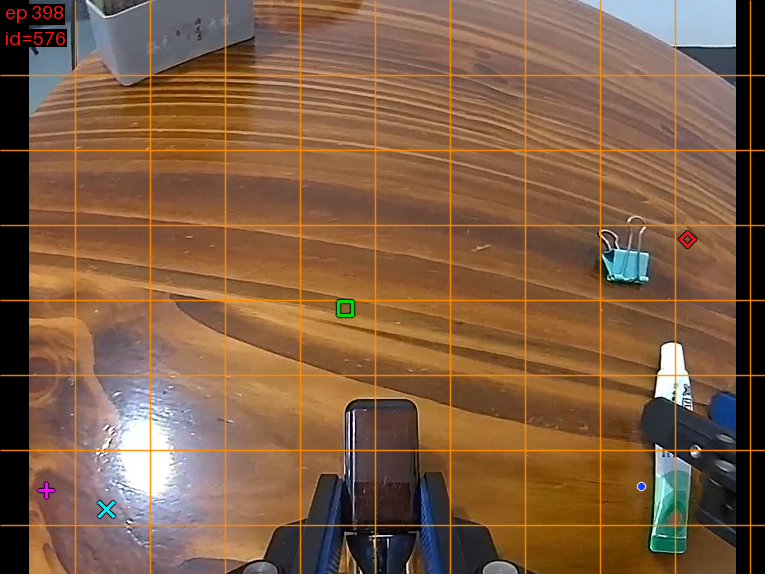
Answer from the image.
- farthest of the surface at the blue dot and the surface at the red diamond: surface at the red diamond
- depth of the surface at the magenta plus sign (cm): 12
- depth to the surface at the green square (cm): 18
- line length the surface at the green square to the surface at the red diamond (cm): 23
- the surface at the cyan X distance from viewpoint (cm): 12
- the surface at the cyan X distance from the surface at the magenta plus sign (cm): 3
